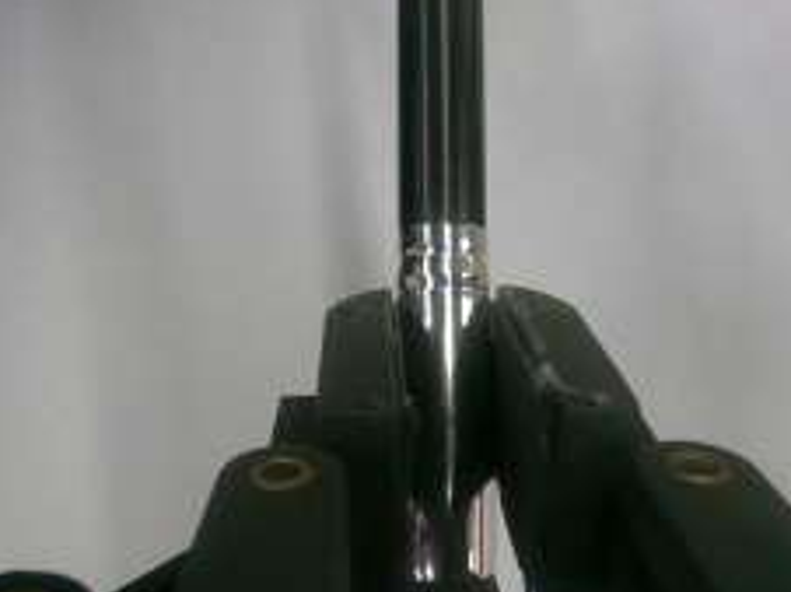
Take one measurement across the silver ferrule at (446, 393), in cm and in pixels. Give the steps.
Real size ≈ 4.3 cm
Edge pixels: (441, 225), (452, 575)
Size in the image = sqrt((452 - 441)^2 + (575 - 225)^2) = 350 px
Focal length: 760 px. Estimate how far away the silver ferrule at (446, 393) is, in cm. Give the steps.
Depth = focal length * real size / size in the image = 760 * 4.3 / 350 = 9.3 cm
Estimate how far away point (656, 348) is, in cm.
18.6
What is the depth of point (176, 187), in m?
0.22
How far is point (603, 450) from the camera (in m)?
0.07
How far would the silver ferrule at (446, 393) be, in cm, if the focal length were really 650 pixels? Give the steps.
Depth = focal length * real size / size in the image = 650 * 4.3 / 350 = 8.0 cm
